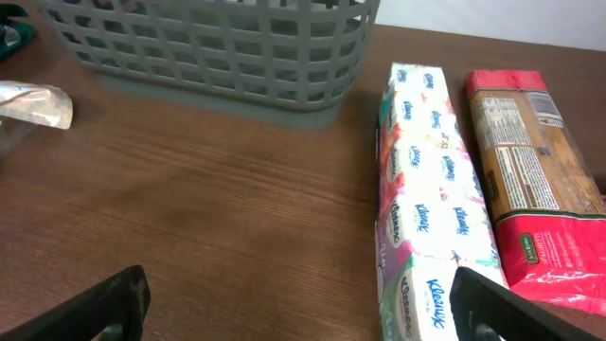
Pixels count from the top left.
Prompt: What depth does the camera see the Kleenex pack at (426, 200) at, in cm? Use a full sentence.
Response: In this image, the depth of the Kleenex pack at (426, 200) is roughly 20.4 centimeters.

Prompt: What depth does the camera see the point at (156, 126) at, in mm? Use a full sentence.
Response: The point at (156, 126) appears at a camera distance of 358 millimeters.

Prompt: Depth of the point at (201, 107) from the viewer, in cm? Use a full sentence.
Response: The estimated depth of the point at (201, 107) from the camera is 38.0 centimeters.

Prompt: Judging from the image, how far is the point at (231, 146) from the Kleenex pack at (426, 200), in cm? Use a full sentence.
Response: The point at (231, 146) and the Kleenex pack at (426, 200) sit about 21.2 centimeters from each other.

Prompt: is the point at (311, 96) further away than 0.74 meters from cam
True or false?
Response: false

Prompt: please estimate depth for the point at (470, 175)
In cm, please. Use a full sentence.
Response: Along the camera's viewing axis, the point at (470, 175) is 23.2 centimeters out.

